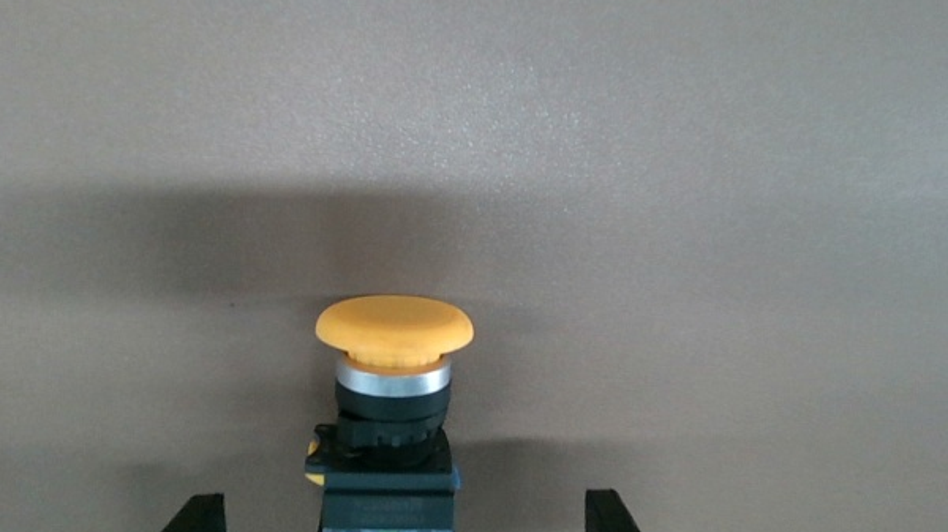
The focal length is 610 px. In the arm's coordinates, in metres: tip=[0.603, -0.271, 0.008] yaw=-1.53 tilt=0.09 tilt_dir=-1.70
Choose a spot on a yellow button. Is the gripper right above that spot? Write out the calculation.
Yellow button: pixel (391, 444)
Going straight down, the gripper lands at: (405, 502)
Offset right in the picture ≈ -0.003 m
Offset up in the picture ≈ 0.019 m
Picture right, in the arm's axes = (cos(yaw), sin(yaw)) = (cos(-1.53), sin(-1.53)) = (0.041, -0.999)
Picture up, in the arm's axes = (-sin(yaw), cos(yaw)) = (0.999, 0.041)
Move = offset right × picture right + offset up × picture up = -0.003 × (0.041, -0.999) + 0.019 × (0.999, 0.041) = (0.019, 0.004) m
Goal = tip + move = (0.603, -0.271) + (0.019, 0.004) = (0.622, -0.267) m
Distance to move = √(0.019² + 0.004²) = 0.019 m
Lined up (within 0.02 m)? 0.019 < 0.02, so yes
